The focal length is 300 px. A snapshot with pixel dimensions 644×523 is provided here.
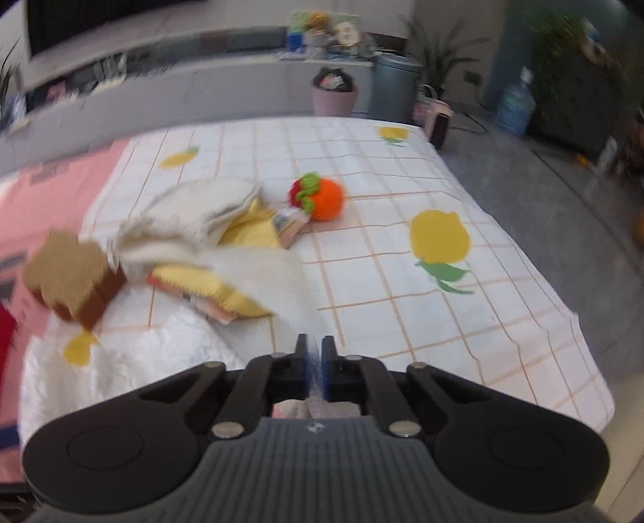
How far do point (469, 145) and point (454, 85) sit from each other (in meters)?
0.69

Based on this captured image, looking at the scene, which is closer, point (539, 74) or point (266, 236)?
point (266, 236)

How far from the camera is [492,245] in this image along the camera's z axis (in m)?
0.30

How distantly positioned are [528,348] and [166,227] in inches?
12.76

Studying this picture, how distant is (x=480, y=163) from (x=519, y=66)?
1.32 metres

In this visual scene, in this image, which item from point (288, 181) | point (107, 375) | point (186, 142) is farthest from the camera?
point (186, 142)

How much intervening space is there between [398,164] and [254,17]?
1.57 meters

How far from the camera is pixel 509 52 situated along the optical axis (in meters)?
1.48

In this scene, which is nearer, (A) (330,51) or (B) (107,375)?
(B) (107,375)

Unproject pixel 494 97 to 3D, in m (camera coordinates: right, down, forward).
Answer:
(1.391, -1.371, 1.804)

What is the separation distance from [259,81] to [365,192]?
1.36m

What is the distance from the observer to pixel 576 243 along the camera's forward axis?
1019 mm

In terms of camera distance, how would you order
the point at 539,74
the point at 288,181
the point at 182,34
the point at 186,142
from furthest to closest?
the point at 539,74 → the point at 182,34 → the point at 186,142 → the point at 288,181

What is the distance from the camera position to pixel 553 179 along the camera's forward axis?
142.2cm

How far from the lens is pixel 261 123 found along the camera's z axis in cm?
44.0

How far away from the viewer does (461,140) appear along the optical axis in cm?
150.4

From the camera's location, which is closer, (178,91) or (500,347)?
(500,347)

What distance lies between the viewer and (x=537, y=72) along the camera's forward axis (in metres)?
1.48

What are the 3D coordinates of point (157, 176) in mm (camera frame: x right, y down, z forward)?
(-207, -122, 337)

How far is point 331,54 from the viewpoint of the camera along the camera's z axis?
1357 mm

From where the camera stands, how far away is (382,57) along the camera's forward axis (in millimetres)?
1210

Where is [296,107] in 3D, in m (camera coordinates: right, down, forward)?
(-0.116, -0.883, 1.464)

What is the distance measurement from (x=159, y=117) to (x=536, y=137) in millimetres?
2782
